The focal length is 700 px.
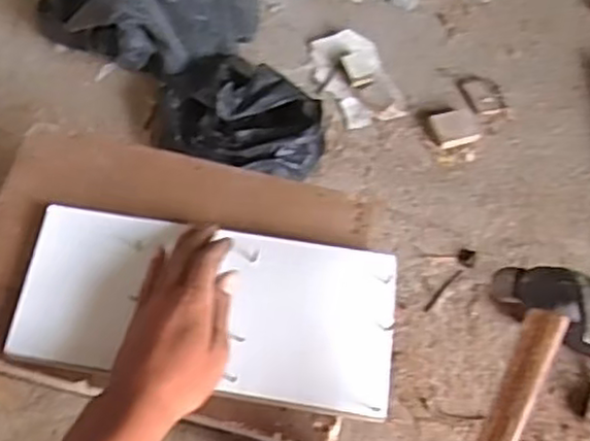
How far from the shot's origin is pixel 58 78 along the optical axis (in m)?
0.902

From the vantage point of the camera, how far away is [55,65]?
35.86 inches

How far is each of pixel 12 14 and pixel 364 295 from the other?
0.686m

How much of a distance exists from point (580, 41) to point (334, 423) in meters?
0.721

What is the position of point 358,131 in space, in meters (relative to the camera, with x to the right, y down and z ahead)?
(0.078, -0.114, 0.927)

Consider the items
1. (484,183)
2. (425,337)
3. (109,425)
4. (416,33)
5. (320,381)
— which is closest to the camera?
(109,425)

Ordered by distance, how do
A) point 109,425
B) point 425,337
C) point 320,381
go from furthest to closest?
point 425,337 > point 320,381 > point 109,425

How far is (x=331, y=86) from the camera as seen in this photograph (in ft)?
3.121

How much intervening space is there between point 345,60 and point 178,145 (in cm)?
27.2

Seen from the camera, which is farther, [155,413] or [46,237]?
[46,237]

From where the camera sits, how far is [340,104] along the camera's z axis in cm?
93.6

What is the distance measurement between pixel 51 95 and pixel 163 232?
0.430m

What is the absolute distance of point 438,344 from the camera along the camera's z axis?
2.651ft

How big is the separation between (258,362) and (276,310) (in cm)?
4.3

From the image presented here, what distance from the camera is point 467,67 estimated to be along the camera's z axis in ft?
3.310

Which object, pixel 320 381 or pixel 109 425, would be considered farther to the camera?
pixel 320 381

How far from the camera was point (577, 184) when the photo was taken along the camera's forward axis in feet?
3.070

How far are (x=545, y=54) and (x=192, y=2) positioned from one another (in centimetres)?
50.1

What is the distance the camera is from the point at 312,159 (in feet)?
2.753

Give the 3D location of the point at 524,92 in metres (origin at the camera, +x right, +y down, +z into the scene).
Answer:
(0.300, -0.170, 0.993)

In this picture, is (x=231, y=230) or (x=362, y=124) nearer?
(x=231, y=230)

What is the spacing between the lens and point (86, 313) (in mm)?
527

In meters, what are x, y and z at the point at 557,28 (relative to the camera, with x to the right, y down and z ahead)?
(0.353, -0.262, 1.031)
